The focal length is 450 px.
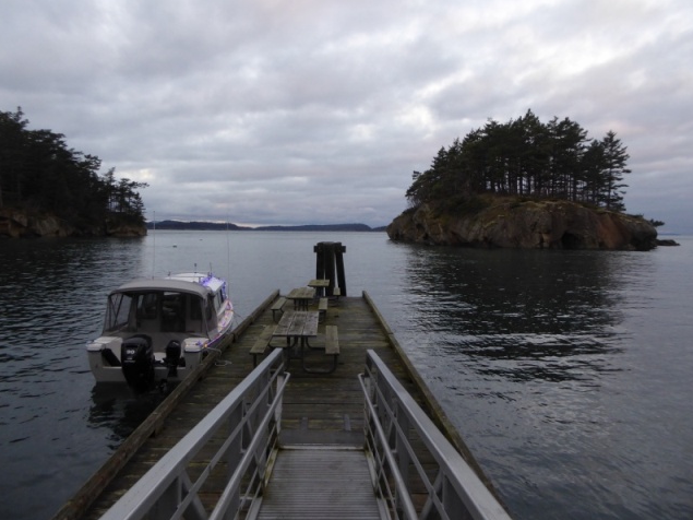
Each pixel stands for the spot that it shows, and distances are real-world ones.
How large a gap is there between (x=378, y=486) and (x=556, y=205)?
78.0m

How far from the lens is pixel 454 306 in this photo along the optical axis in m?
26.8

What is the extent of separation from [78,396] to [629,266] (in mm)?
54417

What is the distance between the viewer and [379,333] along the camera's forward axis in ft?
45.1

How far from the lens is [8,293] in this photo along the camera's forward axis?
2840 centimetres

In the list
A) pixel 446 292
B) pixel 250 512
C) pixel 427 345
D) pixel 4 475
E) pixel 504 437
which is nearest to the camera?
pixel 250 512

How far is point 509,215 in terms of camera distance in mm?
76152

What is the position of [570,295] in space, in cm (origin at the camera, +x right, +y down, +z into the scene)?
(1485, 236, 3015)

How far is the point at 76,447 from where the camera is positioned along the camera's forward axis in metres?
9.49

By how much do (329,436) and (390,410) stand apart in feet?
8.77

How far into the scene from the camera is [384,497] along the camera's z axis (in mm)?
4327

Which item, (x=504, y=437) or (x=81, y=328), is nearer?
(x=504, y=437)

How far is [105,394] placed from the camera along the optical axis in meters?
11.9

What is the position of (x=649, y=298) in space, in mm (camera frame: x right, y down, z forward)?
(19729, 2528, 29534)

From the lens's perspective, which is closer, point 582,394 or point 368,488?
point 368,488

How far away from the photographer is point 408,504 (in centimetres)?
276

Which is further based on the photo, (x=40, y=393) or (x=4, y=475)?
(x=40, y=393)

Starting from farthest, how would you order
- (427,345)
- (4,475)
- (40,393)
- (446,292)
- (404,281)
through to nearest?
(404,281)
(446,292)
(427,345)
(40,393)
(4,475)

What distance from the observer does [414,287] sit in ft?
116

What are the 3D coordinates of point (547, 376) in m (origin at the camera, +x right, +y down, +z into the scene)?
(6.34, 3.67, 14.33)

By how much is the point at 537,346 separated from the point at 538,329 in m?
3.35

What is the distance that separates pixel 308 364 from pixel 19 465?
5875 mm

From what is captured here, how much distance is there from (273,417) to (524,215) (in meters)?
75.4
